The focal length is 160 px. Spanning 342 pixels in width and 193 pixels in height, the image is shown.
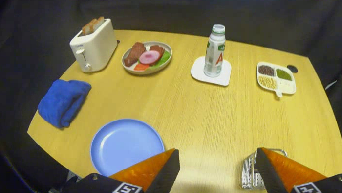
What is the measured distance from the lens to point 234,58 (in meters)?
0.57

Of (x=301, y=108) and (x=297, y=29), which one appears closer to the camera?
(x=301, y=108)

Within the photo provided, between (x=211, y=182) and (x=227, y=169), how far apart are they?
0.05 m

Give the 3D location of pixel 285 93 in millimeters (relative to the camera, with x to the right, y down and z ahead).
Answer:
(375, -7, 422)

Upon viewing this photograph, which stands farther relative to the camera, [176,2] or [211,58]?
[176,2]

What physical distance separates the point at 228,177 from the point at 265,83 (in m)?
0.36

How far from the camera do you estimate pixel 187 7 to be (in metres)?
0.58

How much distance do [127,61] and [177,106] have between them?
287mm

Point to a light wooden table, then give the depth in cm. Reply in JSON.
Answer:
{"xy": [208, 122], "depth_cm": 40.5}

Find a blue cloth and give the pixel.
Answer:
[64, 102]

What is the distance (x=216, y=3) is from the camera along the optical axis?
0.52 metres

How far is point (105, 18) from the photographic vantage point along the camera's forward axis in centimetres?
77.2

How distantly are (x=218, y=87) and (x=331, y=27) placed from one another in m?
0.63

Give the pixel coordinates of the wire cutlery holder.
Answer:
[250,172]

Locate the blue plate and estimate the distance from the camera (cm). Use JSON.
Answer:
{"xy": [124, 145], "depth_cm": 37.9}

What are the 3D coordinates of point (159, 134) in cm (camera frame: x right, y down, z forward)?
(-3.4, 11.0, 40.1)

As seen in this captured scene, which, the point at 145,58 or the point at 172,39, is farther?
the point at 172,39

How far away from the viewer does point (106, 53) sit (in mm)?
589

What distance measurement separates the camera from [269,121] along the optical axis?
37.6cm

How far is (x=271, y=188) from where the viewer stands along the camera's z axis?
2.97 inches

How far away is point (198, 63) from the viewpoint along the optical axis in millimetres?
561
